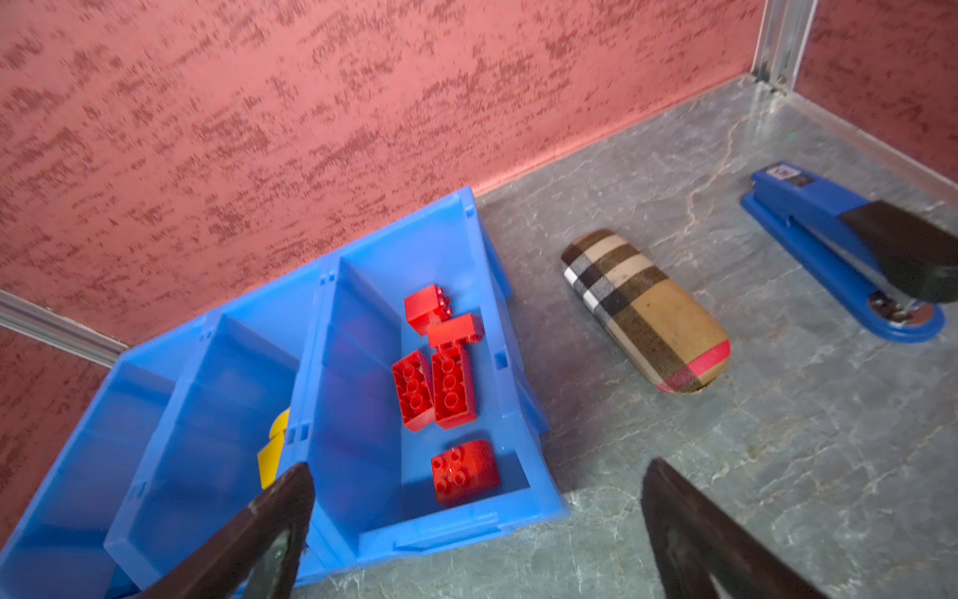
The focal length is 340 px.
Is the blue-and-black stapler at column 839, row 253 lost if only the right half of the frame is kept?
no
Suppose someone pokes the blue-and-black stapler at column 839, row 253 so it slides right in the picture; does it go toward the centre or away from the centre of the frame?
away from the centre
